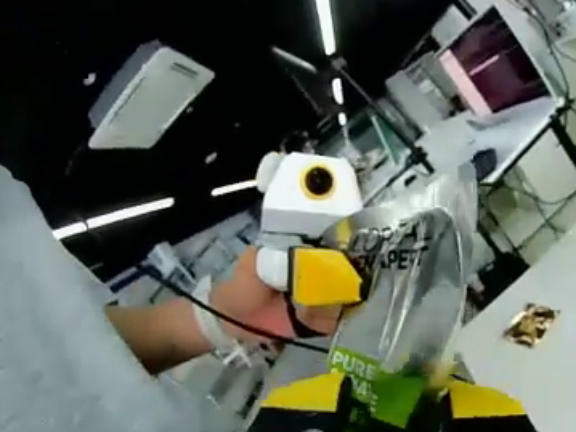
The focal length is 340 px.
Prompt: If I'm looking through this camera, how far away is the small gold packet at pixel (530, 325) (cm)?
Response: 32

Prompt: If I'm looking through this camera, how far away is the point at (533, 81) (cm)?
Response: 50

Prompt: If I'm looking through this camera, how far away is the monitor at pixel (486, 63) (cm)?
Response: 60

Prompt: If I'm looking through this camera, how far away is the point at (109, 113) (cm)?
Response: 206

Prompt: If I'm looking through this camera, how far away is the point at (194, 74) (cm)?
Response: 244

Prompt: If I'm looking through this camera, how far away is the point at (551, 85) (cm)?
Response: 46

